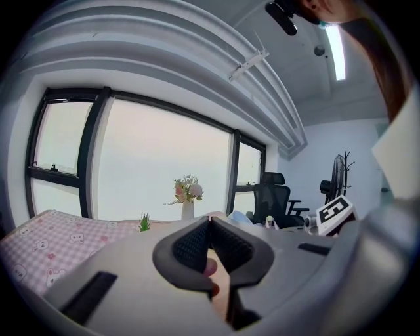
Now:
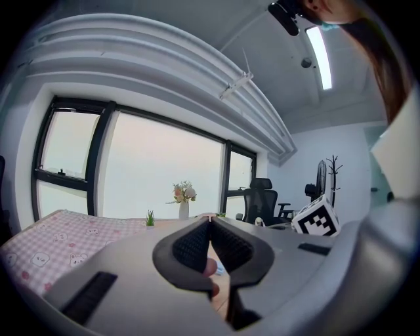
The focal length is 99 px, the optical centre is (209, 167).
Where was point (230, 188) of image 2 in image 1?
[238, 183]
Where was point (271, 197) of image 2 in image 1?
[282, 194]
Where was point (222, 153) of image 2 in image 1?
[230, 145]
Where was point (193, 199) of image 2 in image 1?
[199, 198]
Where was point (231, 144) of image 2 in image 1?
[240, 134]
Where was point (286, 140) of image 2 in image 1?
[298, 132]
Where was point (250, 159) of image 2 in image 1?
[259, 152]
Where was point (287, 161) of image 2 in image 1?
[297, 156]
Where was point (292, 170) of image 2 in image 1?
[302, 164]
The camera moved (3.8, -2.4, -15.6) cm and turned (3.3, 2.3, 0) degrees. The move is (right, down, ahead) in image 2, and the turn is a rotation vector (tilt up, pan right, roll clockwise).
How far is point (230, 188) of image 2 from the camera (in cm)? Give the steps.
Match in image 1: (238, 183)
Lens distortion: small
With the camera's turn undone = (238, 183) rotated by (-3.3, -2.3, 0) degrees = (234, 189)
Shift in x = 234 - 230 = 4 px, too small to triangulate
Depth: about 168.1 cm
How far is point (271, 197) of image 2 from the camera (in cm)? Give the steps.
Match in image 1: (282, 194)
Lens distortion: too large to triangulate
Depth: about 135.0 cm
